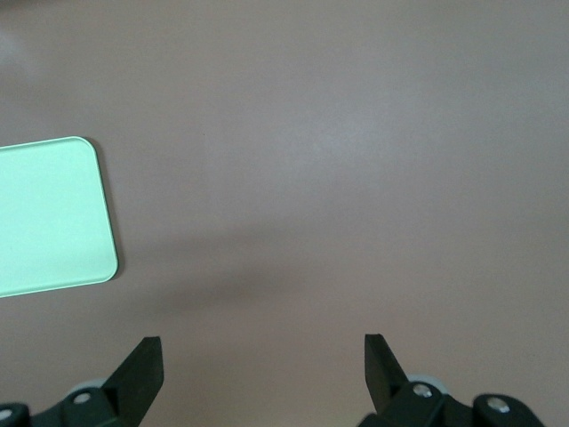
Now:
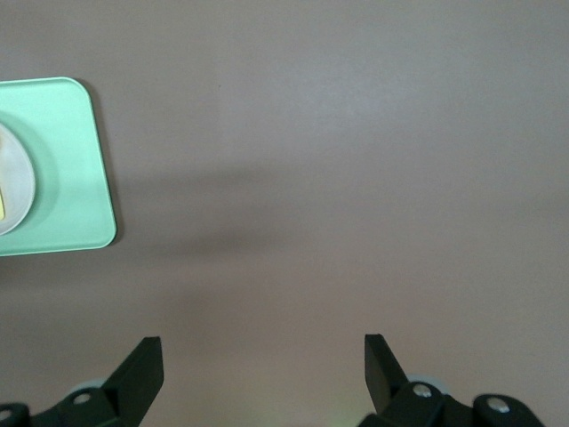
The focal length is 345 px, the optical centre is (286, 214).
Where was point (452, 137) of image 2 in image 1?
[407, 164]
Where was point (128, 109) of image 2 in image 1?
[127, 159]
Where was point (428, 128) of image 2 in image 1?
[386, 158]
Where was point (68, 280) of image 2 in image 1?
[74, 315]
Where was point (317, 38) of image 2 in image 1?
[284, 91]
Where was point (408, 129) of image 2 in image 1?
[368, 160]
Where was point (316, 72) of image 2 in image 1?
[284, 118]
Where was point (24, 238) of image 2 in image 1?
[35, 278]
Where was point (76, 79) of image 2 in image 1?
[84, 137]
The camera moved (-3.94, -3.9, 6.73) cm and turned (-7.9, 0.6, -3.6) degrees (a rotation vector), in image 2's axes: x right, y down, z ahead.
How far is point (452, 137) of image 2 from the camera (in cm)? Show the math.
In image 1: (407, 164)
Lens distortion: small
With the camera's turn undone = (407, 164) rotated by (7.9, -0.6, 3.6) degrees = (411, 122)
Parallax in x = 411 - 452 = -41 px
Pixels from centre = 411 - 286 = 125 px
Depth = (focal length * move right - pixels from centre * move ahead) / parallax = (345 * (-3.94) - 125 * 6.73) / (-41) = (-1359.3 - 841.25) / (-41) = -2200.55 / (-41) = 53.7 cm
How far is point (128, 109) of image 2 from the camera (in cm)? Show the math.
In image 1: (127, 159)
Lens distortion: small
With the camera's turn undone = (127, 159) rotated by (7.9, -0.6, 3.6) degrees = (122, 98)
Parallax in y = 98 - 109 = -11 px
Pixels from centre = 98 - 214 = -116 px
Depth = (focal length * move down - pixels from centre * move ahead) / parallax = (345 * (-3.9) - (-116) * 6.73) / (-11) = (-1345.5 - (-780.68)) / (-11) = -564.82 / (-11) = 51.3 cm
